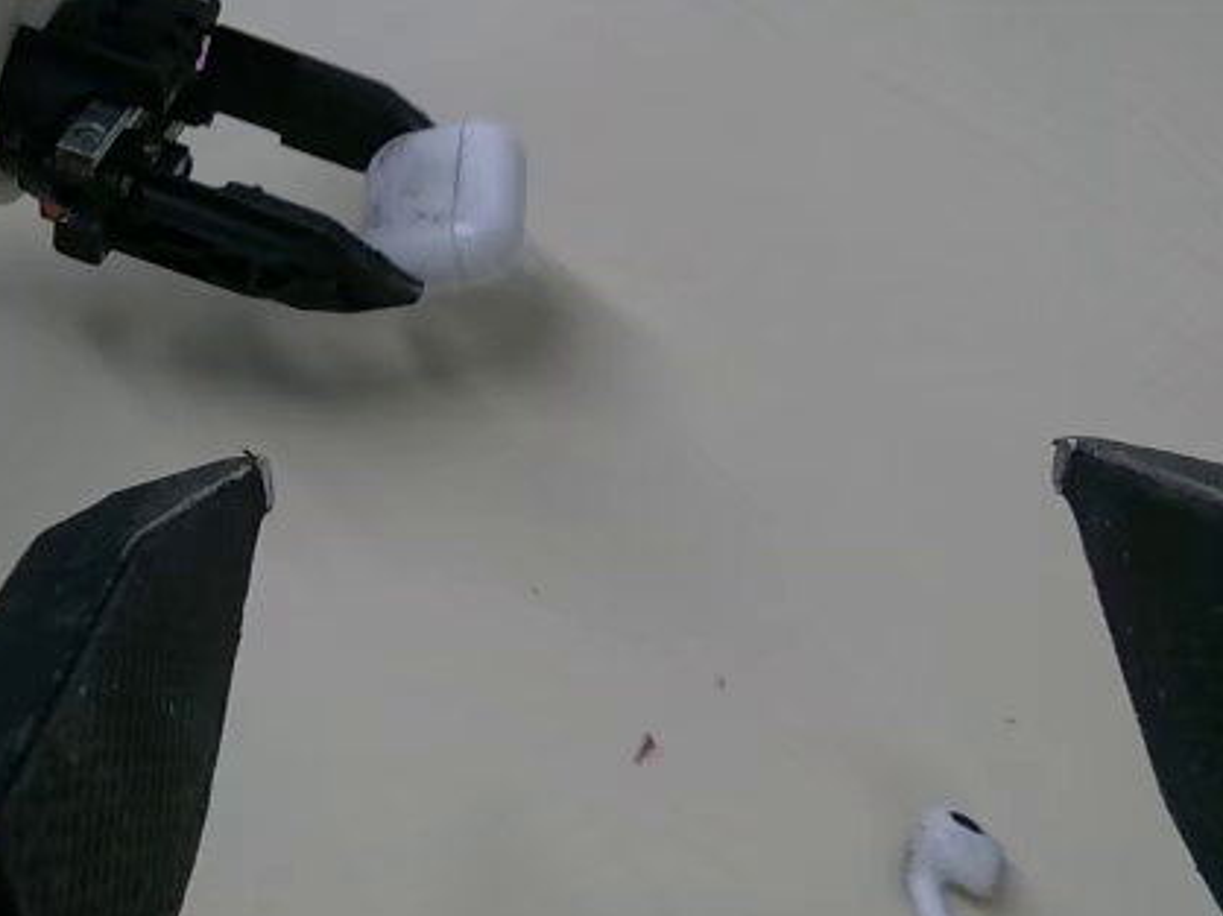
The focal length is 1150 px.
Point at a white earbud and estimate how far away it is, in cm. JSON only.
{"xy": [443, 215], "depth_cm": 28.9}
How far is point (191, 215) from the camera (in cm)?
27.7
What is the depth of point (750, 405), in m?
0.307
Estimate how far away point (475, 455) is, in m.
0.297
